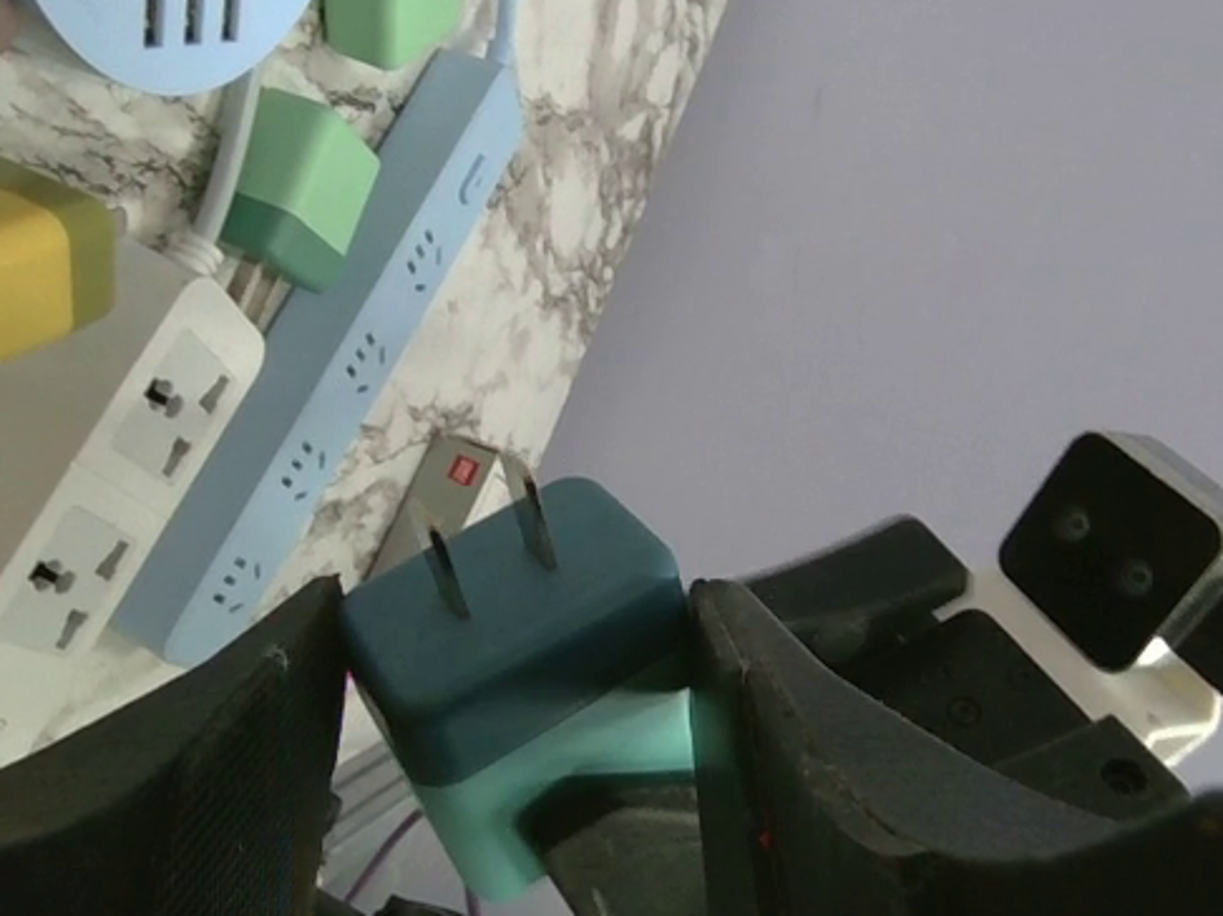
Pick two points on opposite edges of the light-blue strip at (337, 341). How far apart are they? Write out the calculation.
True span ~ 24.8 cm
Edges: (162, 656), (507, 39)
Span in the image = sqrt((507 - 162)**2 + (656 - 39)**2) = 707 px
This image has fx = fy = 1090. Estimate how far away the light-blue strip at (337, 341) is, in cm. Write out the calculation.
Distance from the camera = focal length * true span / span in the image = 1090 * 24.8 / 707 = 38.2 cm
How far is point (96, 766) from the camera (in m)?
0.081
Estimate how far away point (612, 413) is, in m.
0.776
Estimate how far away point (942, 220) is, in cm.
72.3
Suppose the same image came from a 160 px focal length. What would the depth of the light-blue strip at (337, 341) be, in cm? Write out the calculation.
Distance from the camera = focal length * true span / span in the image = 160 * 24.8 / 707 = 5.6 cm
